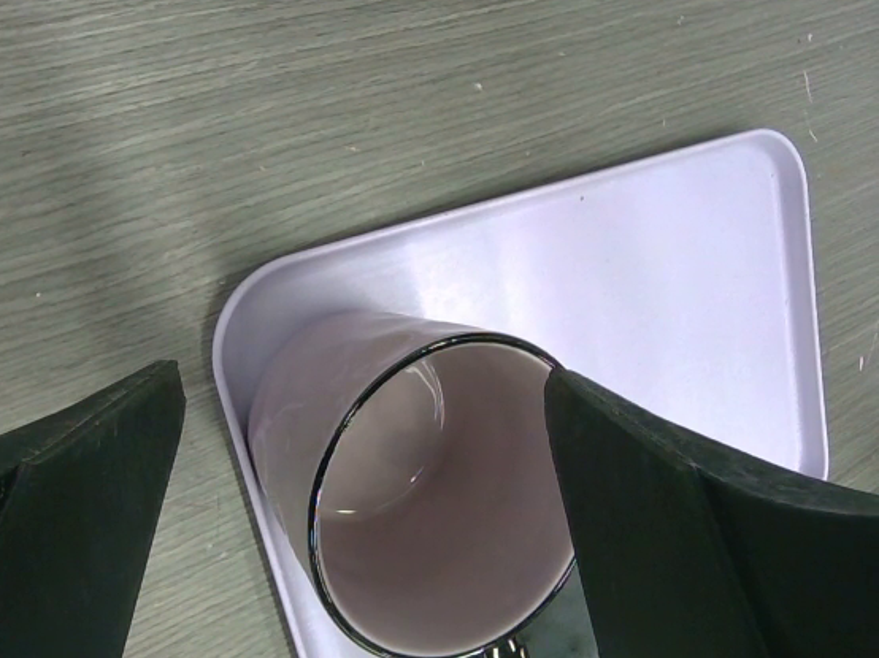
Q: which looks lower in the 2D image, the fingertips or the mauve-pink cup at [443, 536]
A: the mauve-pink cup at [443, 536]
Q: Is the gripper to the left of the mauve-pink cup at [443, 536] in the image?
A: yes
